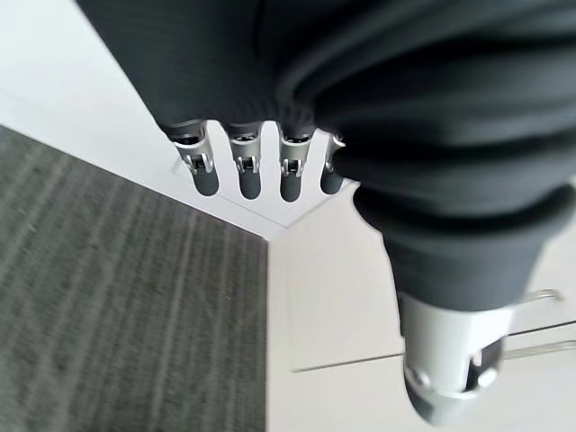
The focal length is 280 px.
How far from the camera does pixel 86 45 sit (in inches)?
18.51

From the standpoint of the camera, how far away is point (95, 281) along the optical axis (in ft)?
1.824

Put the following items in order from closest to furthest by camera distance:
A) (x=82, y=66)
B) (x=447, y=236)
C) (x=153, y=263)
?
(x=447, y=236) < (x=82, y=66) < (x=153, y=263)

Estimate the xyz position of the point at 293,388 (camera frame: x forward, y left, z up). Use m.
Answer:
(0.630, -0.002, -0.349)

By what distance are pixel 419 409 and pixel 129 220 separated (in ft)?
2.314

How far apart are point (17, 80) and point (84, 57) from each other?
0.158 meters

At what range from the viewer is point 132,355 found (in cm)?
54.1

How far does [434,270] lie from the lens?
6.2 centimetres

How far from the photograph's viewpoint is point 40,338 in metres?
0.467

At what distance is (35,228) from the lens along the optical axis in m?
0.530

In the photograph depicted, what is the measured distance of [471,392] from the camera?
7.6 centimetres

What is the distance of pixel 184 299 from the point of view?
65.3cm

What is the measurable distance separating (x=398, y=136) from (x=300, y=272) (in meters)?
0.715

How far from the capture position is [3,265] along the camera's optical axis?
47.7cm

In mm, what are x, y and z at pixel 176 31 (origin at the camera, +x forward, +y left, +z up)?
(56, 23, 40)

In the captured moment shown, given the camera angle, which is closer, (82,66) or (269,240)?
(82,66)

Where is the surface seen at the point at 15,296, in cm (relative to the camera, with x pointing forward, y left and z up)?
(47.0, 46.8, -10.7)

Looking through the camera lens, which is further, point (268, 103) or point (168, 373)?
point (168, 373)

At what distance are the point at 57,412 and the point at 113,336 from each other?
5.27 inches

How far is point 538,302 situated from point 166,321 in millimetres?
642

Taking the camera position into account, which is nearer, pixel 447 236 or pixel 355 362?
pixel 447 236

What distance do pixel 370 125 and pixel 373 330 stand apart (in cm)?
52.7

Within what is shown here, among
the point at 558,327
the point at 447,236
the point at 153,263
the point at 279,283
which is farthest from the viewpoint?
the point at 279,283
